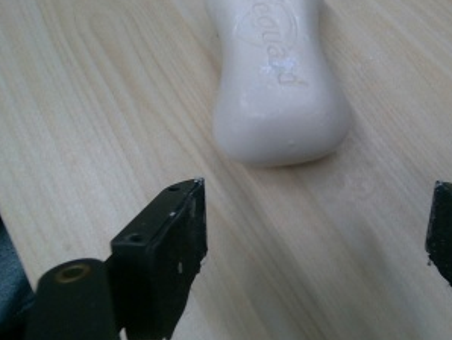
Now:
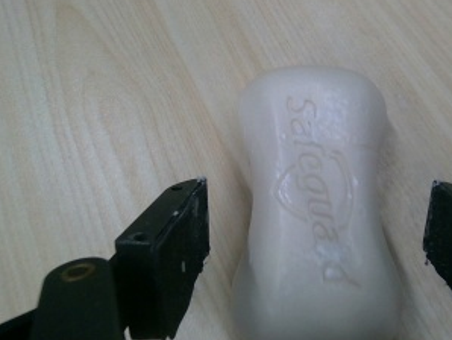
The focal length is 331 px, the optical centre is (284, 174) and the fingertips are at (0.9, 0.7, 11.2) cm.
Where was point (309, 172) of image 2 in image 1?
[261, 15]
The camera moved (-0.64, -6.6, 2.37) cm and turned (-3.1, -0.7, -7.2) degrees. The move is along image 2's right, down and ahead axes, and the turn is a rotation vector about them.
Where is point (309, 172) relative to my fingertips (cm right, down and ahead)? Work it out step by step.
Same point in image 1: (261, 15)
Lens distortion: small
With the camera's turn undone = (261, 15) rotated by (3.1, 0.7, 7.2) degrees = (286, -9)
Parallax in y = -9 - 172 = -181 px
Pixels from centre = -9 - 174 = -183 px
Depth = (focal length * move down - pixels from centre * move ahead) / parallax = (331 * (-6.6) - (-183) * 2.37) / (-181) = (-2184.6 - (-433.71)) / (-181) = -1750.89 / (-181) = 9.7 cm
Right of the camera = (x - centre x) * depth / focal length = (309 - 284) * 9.7 / 331 = 0.7 cm
Down from the camera = (y - centre y) * depth / focal length = (172 - 174) * 9.7 / 331 = -0.1 cm
From the fingertips = (right, down, depth) - fingertips = (0.7, -0.1, 9.7) - (0.9, 0.7, 11.2) = (-0.2, -0.8, -1.5) cm
Would the fingertips close on that exact spot? maybe
